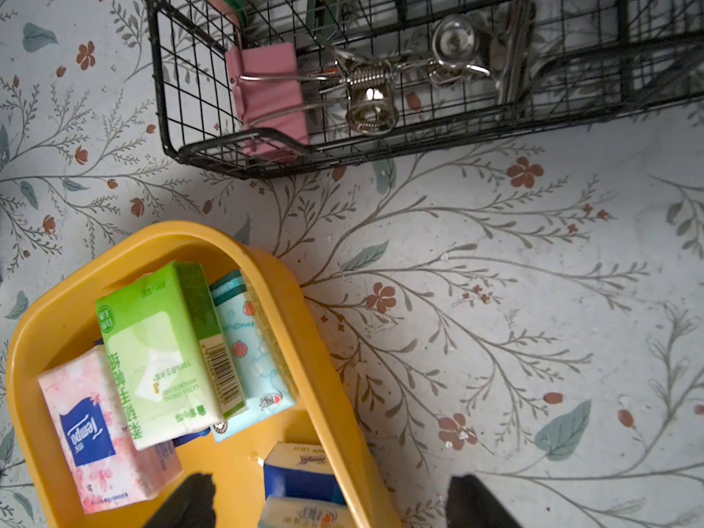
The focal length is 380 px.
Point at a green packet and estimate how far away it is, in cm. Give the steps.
Location: (172, 367)
Edges: (112, 370), (222, 334)
Apparent span = sqrt((222 - 112)**2 + (370 - 334)**2) = 116 px
True span ~ 5.6 cm
Depth = focal length * true span / apparent span = 380 * 5.6 / 116 = 18.3 cm
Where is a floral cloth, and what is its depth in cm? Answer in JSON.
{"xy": [618, 289], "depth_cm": 18.1}
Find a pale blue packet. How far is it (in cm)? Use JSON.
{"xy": [255, 352], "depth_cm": 20.4}
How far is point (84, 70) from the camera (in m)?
0.264
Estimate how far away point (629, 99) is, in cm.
15.6
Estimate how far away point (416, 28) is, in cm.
19.7
